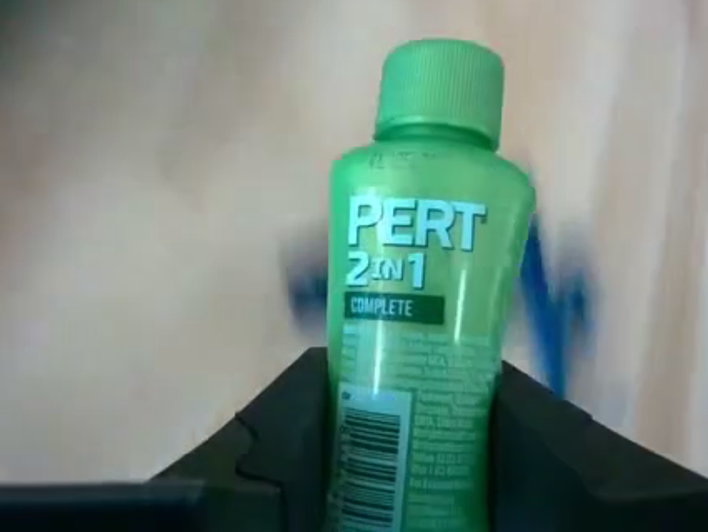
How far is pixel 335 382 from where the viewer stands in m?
0.084

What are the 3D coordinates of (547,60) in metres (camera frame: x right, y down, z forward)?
(0.095, -0.101, 0.268)

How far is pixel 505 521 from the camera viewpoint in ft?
0.265

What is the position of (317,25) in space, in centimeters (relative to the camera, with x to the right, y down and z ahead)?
(-1.6, -10.4, 23.5)

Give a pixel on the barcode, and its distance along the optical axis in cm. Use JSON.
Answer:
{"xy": [367, 449], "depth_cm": 7.9}

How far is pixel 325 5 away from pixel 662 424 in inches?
9.47

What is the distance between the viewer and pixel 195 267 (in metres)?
0.200

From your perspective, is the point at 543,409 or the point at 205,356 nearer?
the point at 543,409

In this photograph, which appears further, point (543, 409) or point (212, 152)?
point (212, 152)

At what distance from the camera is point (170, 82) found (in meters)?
0.212

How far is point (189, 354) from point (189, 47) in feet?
0.400

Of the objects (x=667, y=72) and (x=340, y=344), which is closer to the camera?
(x=340, y=344)

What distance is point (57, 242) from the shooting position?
0.619ft

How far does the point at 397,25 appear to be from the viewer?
0.247 m

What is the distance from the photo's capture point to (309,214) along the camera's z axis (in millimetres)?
217

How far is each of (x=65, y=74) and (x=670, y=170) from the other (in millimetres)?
281

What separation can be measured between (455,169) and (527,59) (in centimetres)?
21.6

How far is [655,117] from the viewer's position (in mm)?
281
